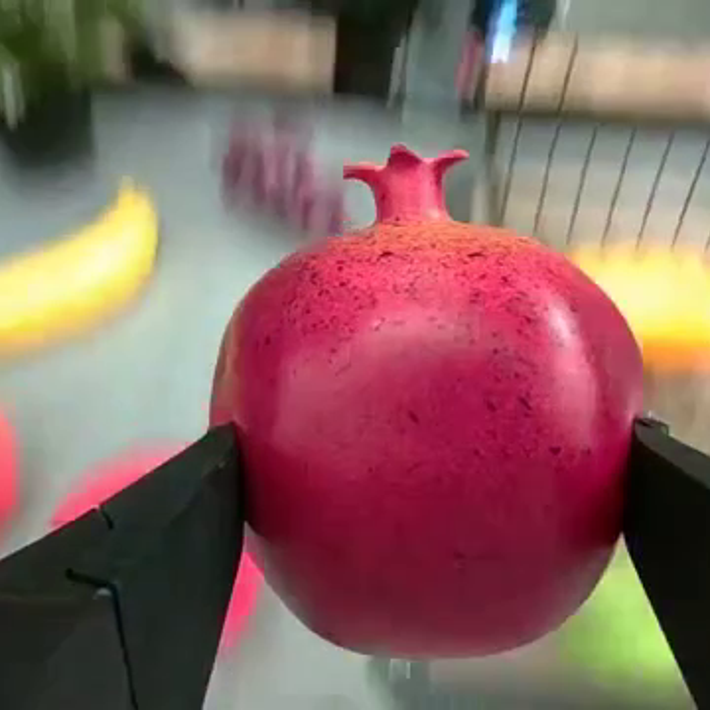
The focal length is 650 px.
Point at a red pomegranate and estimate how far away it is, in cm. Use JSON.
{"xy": [430, 464], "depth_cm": 8.8}
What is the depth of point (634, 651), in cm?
22.5
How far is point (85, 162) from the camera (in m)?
0.487
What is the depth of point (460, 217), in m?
0.478
